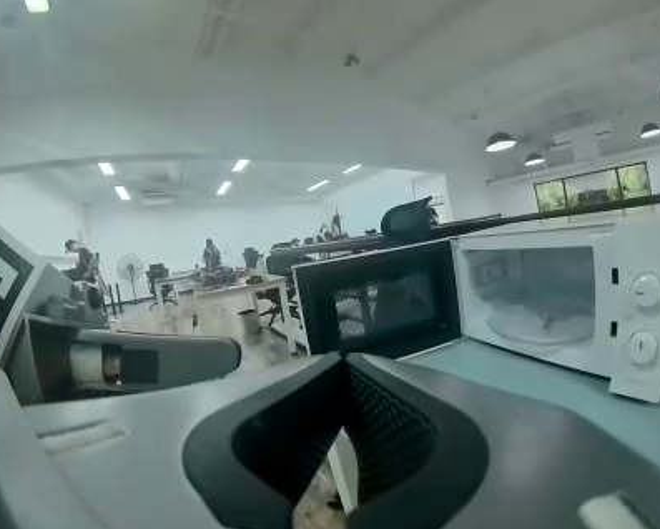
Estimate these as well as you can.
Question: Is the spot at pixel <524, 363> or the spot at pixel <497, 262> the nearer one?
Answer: The spot at pixel <524, 363>

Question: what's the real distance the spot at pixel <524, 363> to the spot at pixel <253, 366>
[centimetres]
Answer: 217.6 centimeters

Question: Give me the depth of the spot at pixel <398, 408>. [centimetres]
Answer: 7.4 centimeters

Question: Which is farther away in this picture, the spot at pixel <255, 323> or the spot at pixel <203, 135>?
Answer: The spot at pixel <255, 323>

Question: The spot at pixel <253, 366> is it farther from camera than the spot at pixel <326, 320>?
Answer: Yes

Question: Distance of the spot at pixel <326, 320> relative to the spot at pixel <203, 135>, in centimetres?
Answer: 300.6 centimeters

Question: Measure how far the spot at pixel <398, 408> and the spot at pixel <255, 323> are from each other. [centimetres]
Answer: 326.4 centimeters

